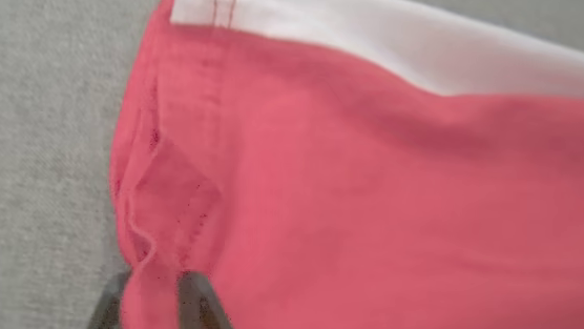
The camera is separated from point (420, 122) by 150 millimeters.
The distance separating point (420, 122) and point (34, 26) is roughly 116 millimeters.
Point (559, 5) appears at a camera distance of 260 millimeters.
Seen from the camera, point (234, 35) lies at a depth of 157 millimeters.
